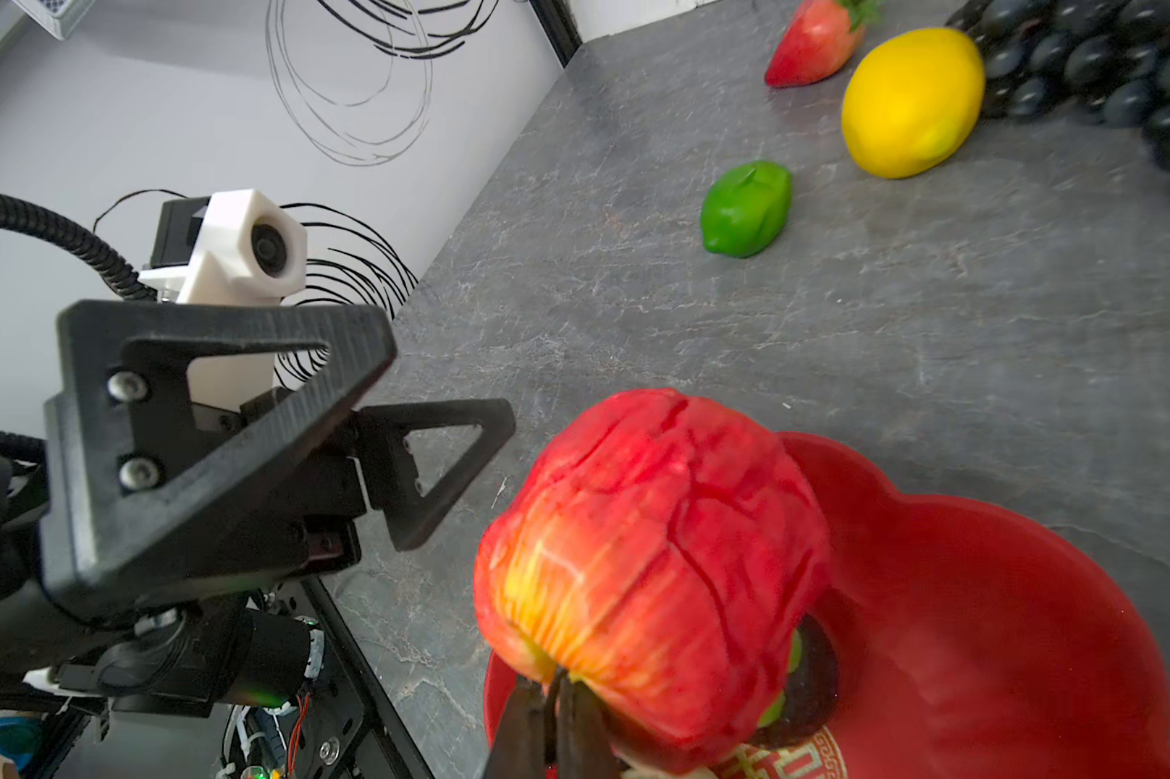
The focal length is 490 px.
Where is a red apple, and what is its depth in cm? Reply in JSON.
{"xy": [651, 562], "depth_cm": 7.8}
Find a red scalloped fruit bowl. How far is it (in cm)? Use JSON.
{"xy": [990, 751], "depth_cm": 17.3}
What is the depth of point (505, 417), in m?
0.212
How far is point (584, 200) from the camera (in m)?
0.500
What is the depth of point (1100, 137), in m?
0.256
